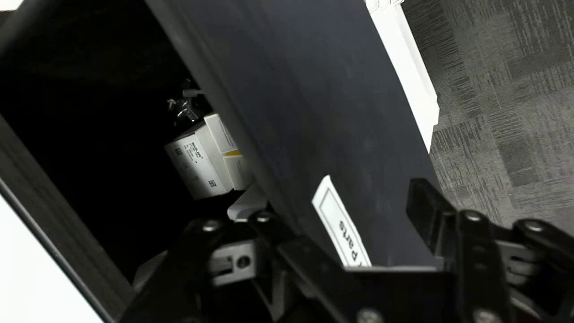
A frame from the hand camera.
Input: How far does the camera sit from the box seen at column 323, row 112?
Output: About 0.185 metres.
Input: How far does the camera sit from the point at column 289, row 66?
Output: About 0.164 metres.
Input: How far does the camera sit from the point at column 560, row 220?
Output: About 1.278 metres.
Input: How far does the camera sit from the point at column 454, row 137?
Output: About 1.306 metres.
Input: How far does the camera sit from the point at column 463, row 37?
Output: About 1.150 metres.
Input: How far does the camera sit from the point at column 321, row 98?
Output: About 0.188 metres.
